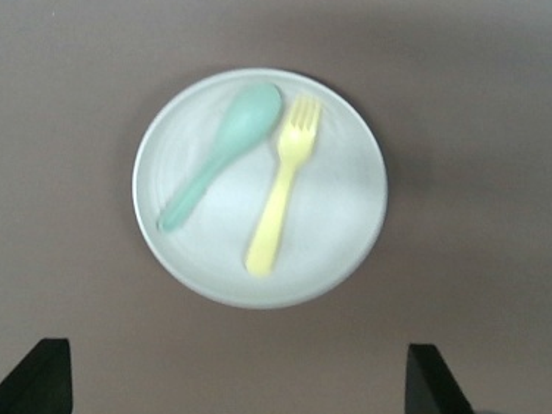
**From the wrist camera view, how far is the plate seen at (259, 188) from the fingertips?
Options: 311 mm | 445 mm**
311 mm

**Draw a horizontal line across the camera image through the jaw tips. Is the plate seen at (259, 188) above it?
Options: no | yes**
yes

